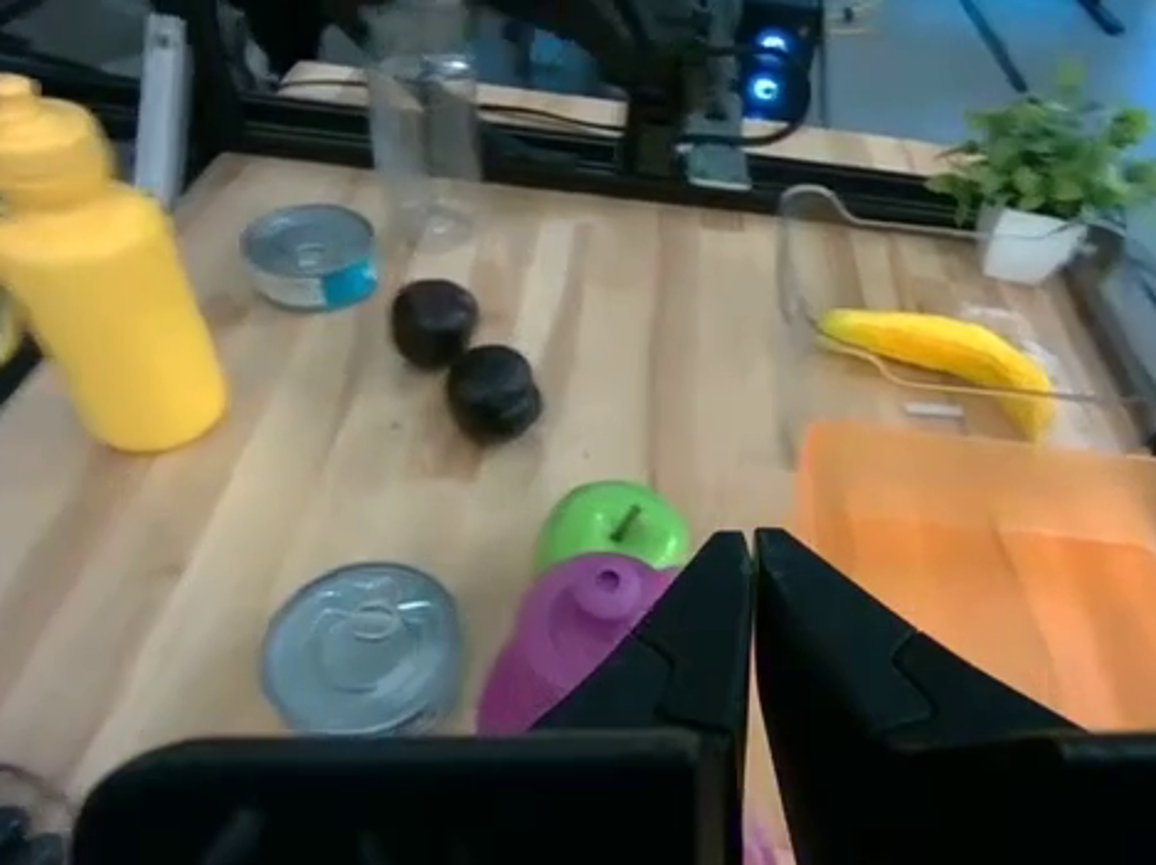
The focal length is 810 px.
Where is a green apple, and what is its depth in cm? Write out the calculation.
Pixel: (612, 516)
Endpoints: (544, 528), (684, 522)
Size in the image = sqrt((684 - 544)**2 + (528 - 522)**2) = 140 px
Actual size ~ 6.6 cm
Depth = focal length * actual size / size in the image = 810 * 6.6 / 140 = 38.2 cm
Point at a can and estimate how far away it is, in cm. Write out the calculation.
Pixel: (306, 242)
Endpoints: (245, 257), (373, 257)
Size in the image = 373 - 245 = 128 px
Actual size ~ 8.2 cm
Depth = focal length * actual size / size in the image = 810 * 8.2 / 128 = 51.9 cm
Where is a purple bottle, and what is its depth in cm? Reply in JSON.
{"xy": [597, 592], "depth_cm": 20.0}
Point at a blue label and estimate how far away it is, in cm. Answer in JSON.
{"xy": [343, 284], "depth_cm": 54.3}
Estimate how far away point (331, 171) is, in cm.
67.0
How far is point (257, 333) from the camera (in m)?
0.53
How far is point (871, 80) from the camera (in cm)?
319.6
